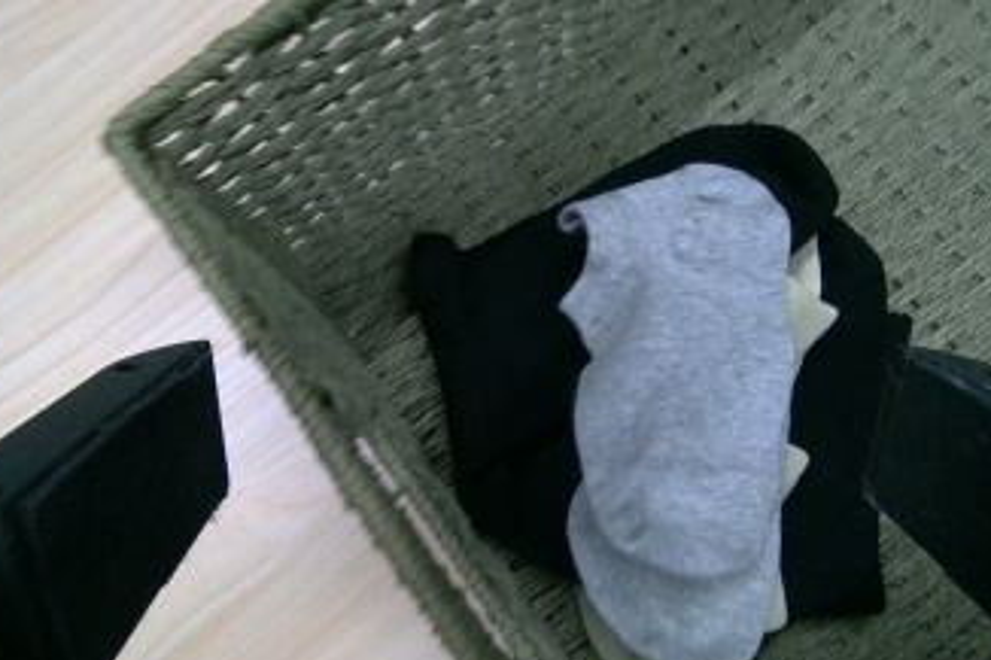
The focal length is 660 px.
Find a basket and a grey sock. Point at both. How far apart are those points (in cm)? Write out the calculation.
Basket: at (375, 120), depth ~ 21.9 cm
Grey sock: at (673, 308), depth ~ 20.5 cm
Gap in the image plane ~ 11.5 cm
Depth gap = 21.9 - 20.5 = 1.4 cm
Distance = sqrt(gap in the image plane**2 + depth gap**2) = sqrt(11.5**2 + 1.4**2) = 11.6 cm
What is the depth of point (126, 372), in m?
0.082
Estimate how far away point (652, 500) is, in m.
0.200
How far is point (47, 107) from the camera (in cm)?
30.0
